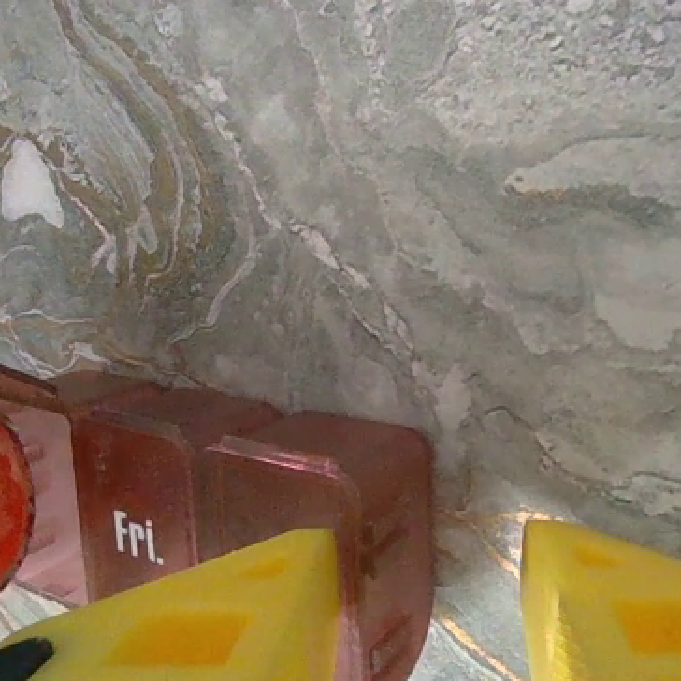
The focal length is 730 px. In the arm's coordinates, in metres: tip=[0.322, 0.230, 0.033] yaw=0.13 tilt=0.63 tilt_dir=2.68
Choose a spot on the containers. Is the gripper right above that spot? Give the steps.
Containers: pixel (242, 509)
Going straight down, the gripper lands at: (490, 511)
Error right in the image ≈ -0.029 m
Error up in the image ≈ 0.003 m
Image right, in the arm's axes = (cos(yaw), sin(yaw)) = (cos(0.13), sin(0.13)) = (0.992, 0.130)
Image up, in the arm's axes = (-sin(yaw), cos(yaw)) = (-0.130, 0.992)
Move = error right × image right + error up × image up = -0.029 × (0.992, 0.130) + 0.003 × (-0.130, 0.992) = (-0.029, -0.001) m
Target = tip + move = (0.322, 0.230) + (-0.029, -0.001) = (0.293, 0.229) m
Distance to move = √((-0.029)² + (-0.001)²) = 0.029 m
Lined up (within 0.02 m)? 0.029 ≥ 0.02, so no
